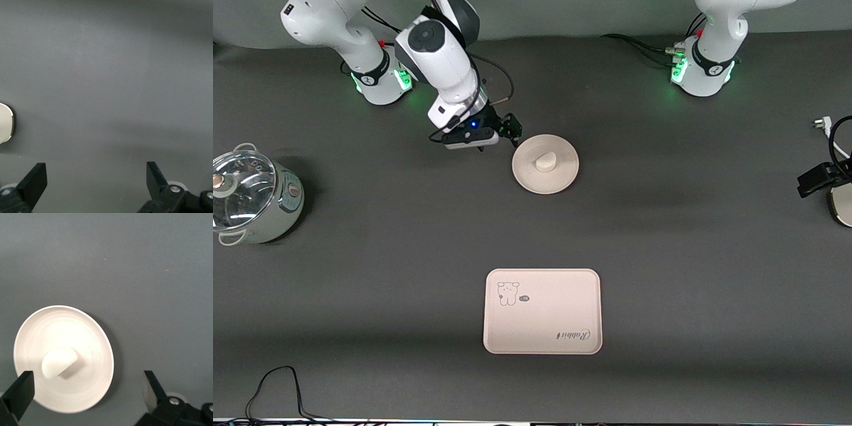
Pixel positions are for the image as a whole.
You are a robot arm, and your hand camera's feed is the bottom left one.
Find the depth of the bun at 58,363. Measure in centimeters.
Estimated at 30.8 centimeters.
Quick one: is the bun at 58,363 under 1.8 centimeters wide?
no
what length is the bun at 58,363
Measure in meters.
I make the bun at 58,363 about 0.066 meters.
